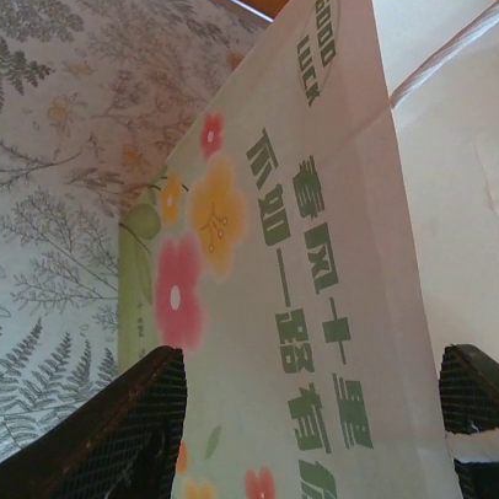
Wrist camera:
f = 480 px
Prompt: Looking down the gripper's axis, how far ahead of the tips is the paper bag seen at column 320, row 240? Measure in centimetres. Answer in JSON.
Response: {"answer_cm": 5.2}

